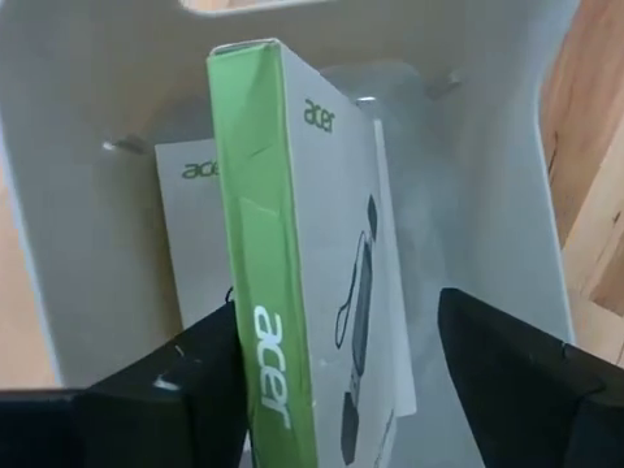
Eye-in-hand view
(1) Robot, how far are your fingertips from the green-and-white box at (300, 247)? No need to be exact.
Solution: about 0.05 m
